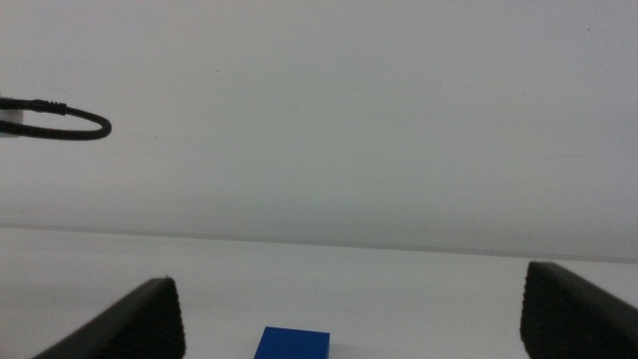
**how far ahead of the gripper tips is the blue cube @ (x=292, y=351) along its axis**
around 207 mm

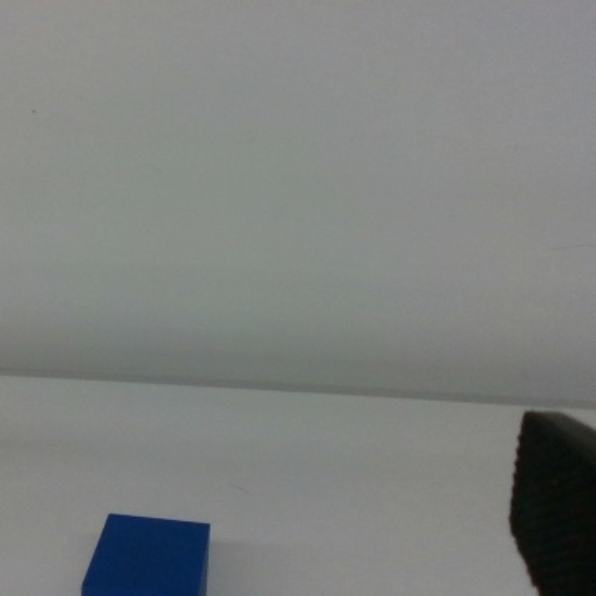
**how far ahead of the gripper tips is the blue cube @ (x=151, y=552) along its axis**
around 207 mm

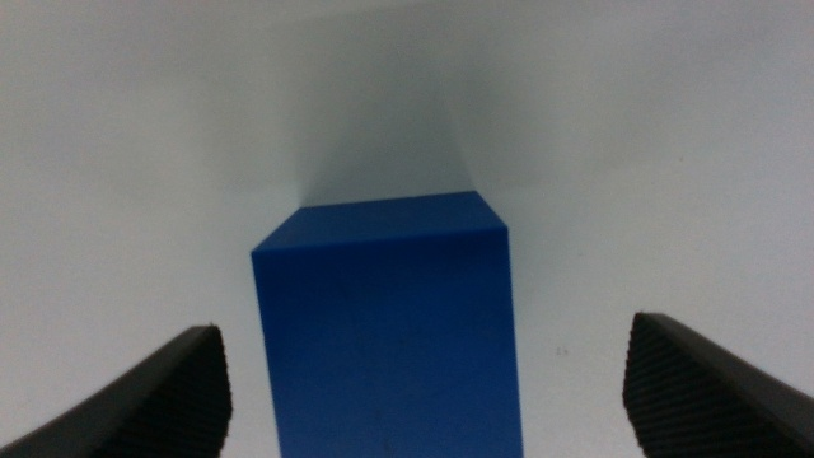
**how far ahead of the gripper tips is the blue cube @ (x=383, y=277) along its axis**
around 6 mm

